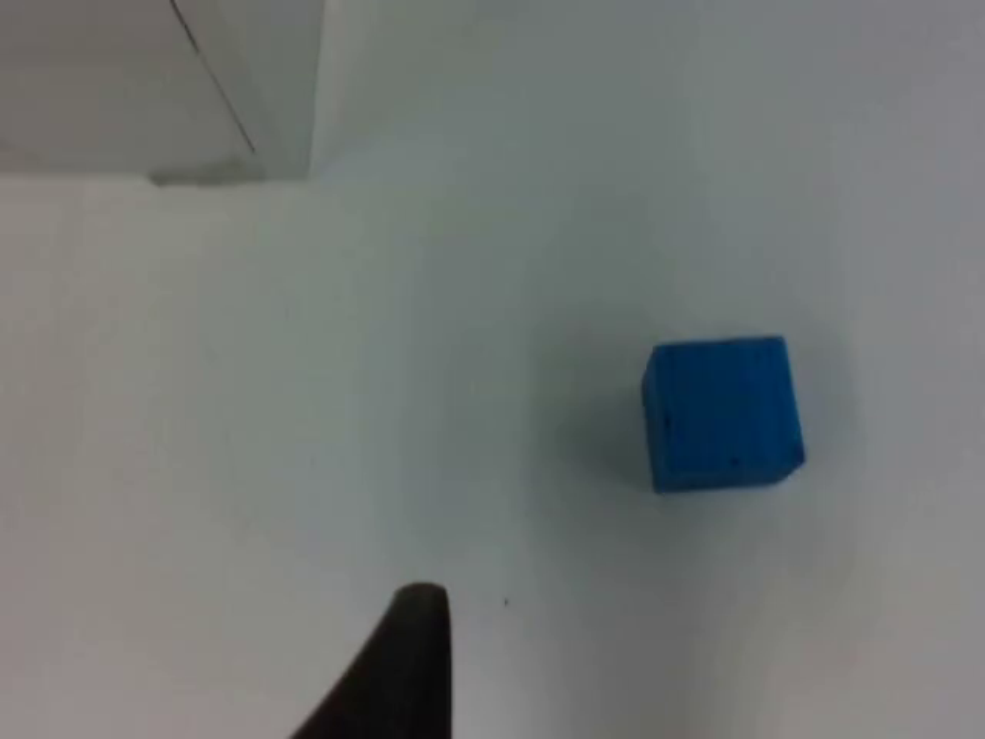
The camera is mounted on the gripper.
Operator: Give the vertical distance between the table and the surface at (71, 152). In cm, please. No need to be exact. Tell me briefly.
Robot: The surface at (71, 152) is 2 centimeters above the table.
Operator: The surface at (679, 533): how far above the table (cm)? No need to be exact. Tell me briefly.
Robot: Measured up from the table, the surface at (679, 533) is at 0 centimeters.
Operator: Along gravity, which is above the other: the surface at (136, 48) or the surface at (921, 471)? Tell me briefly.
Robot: The one that's higher is the surface at (136, 48).
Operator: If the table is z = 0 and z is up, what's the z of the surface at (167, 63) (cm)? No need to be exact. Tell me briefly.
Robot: The surface at (167, 63) is 9 centimeters above the table.
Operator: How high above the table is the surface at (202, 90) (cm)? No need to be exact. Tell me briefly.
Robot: The surface at (202, 90) is 7 centimeters above the table.
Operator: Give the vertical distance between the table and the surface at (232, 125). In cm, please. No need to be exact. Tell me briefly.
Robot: Relative to the table, the height of the surface at (232, 125) is 5 centimeters.
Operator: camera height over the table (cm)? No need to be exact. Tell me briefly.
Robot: The lens's height over the table is 38 centimeters.
